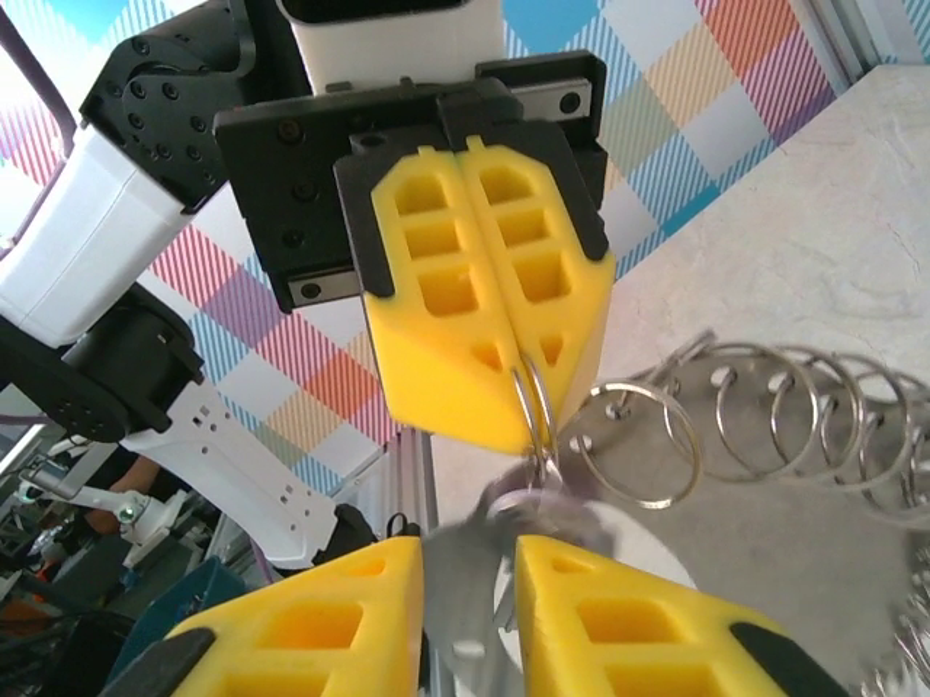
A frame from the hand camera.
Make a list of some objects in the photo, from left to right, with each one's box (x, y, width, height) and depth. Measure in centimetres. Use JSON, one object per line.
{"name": "teal plastic bin", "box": [108, 558, 139, 123], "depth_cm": 83.7}
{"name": "gray metal plate", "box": [559, 362, 367, 323], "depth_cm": 35.4}

